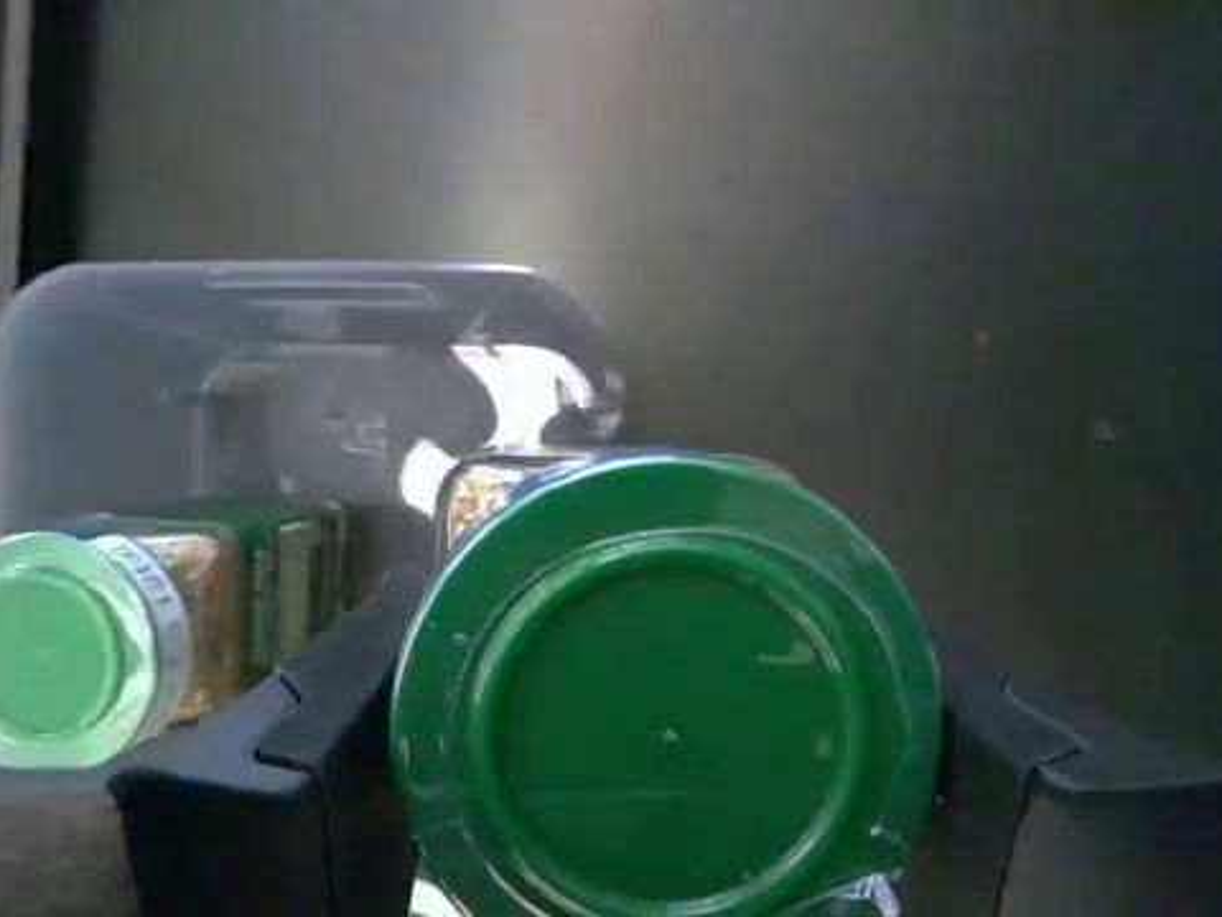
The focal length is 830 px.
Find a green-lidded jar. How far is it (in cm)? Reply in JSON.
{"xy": [665, 711], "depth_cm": 6.5}
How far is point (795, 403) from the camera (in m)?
0.243
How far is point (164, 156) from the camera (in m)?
0.261
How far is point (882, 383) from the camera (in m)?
0.240
